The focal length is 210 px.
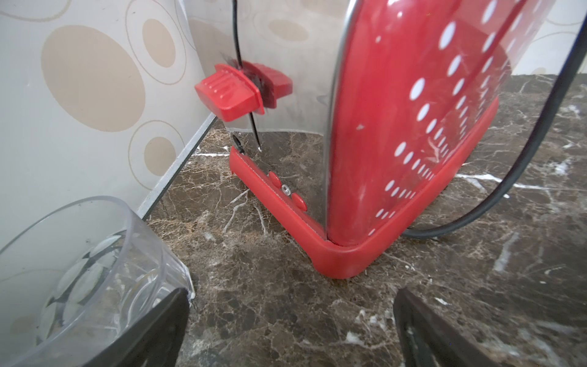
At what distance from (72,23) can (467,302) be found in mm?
429

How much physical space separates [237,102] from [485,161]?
26.0 cm

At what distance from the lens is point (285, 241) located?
193 millimetres

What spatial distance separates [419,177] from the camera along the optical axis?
13.1 cm

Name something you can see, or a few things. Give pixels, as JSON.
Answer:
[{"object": "clear plastic cup", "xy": [79, 270]}]

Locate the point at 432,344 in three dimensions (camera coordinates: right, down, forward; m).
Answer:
(0.049, 0.052, 0.070)

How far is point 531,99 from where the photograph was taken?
0.869ft

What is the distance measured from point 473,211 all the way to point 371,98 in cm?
16.0

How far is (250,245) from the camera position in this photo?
0.641 ft

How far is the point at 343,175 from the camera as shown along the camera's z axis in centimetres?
9.2

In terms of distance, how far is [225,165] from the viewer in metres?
0.269

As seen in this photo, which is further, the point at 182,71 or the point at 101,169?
the point at 182,71

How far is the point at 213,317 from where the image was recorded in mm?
162

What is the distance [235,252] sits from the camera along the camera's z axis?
194 mm

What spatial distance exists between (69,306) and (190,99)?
32.5 cm

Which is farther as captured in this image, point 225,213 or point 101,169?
point 101,169

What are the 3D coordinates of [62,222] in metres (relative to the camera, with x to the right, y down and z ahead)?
(-0.148, 0.024, 0.133)

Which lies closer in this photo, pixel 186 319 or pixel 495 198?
pixel 186 319
